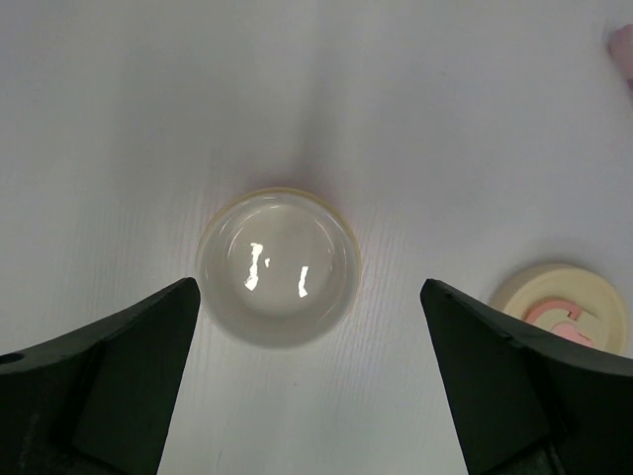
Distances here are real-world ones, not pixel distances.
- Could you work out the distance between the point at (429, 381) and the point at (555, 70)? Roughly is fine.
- approx. 275 mm
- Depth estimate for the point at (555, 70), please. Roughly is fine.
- approx. 305 mm
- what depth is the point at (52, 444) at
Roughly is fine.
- approx. 68 mm
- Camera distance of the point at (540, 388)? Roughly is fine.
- approx. 74 mm
